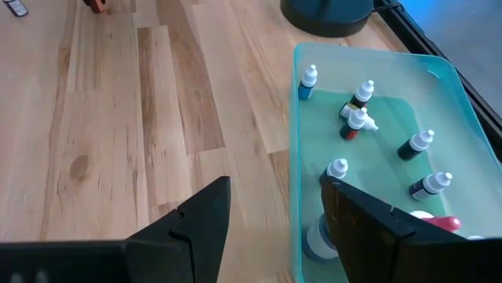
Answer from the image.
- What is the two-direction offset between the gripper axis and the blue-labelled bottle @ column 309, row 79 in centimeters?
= 5.3 right, then 2.0 up
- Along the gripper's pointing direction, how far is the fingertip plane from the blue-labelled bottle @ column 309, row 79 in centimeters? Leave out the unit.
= 21.4
